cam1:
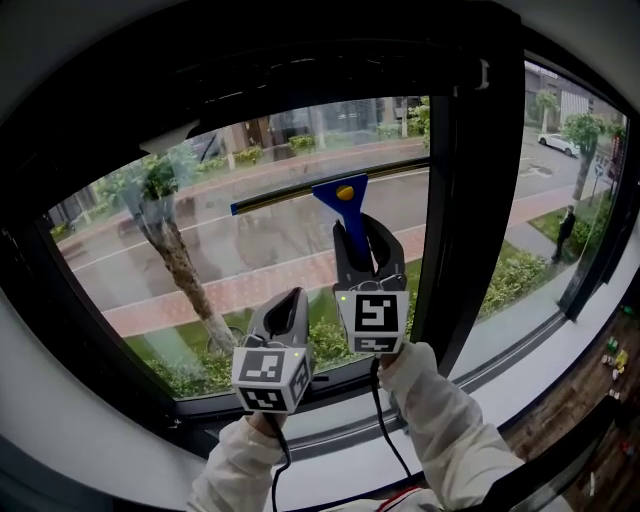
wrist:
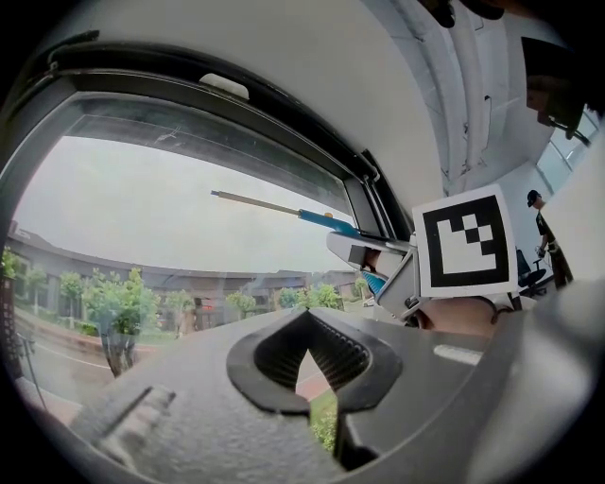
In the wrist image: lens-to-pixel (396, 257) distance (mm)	101
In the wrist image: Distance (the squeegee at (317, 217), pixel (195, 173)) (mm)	192
